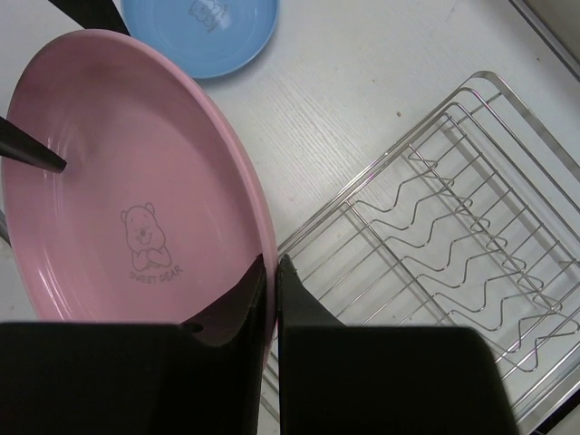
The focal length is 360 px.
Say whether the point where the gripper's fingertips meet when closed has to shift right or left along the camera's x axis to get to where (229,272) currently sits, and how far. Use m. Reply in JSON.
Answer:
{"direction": "left", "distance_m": 0.023}

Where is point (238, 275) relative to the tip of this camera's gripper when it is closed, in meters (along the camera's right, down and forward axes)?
(-0.018, 0.008, 0.019)

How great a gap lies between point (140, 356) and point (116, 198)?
0.192 meters

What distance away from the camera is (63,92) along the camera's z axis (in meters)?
0.189

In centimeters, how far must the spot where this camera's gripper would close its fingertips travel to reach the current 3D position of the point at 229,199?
3.7

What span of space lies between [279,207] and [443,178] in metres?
0.220

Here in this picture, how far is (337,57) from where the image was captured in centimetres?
47.0

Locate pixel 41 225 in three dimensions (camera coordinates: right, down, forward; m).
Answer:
(-0.160, 0.001, 0.226)

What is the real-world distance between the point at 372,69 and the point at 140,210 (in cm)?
39.0

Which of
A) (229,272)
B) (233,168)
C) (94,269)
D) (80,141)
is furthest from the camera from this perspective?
(94,269)

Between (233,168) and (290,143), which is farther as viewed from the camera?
(290,143)

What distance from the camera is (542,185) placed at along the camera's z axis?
46.6 cm

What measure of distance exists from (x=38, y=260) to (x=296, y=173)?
12.12 inches

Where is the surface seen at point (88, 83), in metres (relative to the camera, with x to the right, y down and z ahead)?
(-0.103, -0.071, 0.180)

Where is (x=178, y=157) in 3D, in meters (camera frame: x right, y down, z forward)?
(-0.055, -0.032, 0.174)

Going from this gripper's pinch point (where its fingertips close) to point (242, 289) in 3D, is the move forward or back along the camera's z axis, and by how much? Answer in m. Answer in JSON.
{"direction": "back", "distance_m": 0.046}

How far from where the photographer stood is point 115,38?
0.147 meters

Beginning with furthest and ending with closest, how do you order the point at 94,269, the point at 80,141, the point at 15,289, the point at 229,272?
the point at 15,289 → the point at 94,269 → the point at 80,141 → the point at 229,272

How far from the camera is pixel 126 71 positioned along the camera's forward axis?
16.3 cm

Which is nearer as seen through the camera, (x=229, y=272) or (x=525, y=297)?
(x=229, y=272)

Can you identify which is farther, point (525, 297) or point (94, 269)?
point (525, 297)

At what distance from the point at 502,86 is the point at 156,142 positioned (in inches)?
18.75

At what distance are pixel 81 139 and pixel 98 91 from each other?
0.036m

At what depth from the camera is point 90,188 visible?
21.1 centimetres

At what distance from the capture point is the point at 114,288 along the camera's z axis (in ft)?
0.717

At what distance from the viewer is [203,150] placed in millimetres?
164

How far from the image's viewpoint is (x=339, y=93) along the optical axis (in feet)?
1.539
